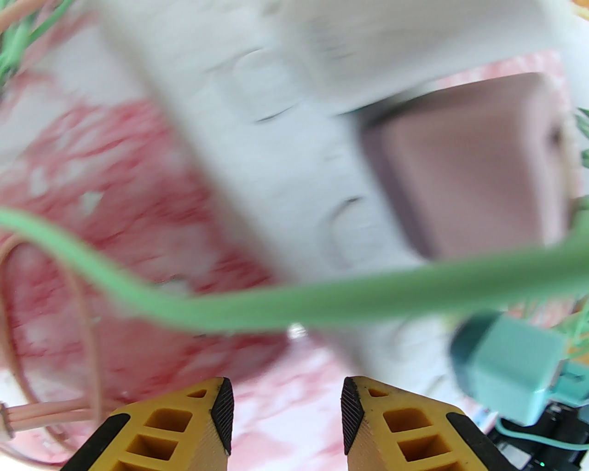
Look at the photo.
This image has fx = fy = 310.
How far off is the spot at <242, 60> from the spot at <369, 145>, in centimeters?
About 3.5 cm, straight-line.
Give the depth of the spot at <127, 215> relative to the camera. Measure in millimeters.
The spot at <127, 215> sits about 80 mm away.
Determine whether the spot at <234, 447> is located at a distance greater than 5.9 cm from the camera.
yes
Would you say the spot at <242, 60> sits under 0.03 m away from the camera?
no
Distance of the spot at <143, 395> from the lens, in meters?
About 0.088 m from the camera.
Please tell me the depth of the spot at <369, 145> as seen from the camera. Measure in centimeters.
Somewhere near 6.9 cm.
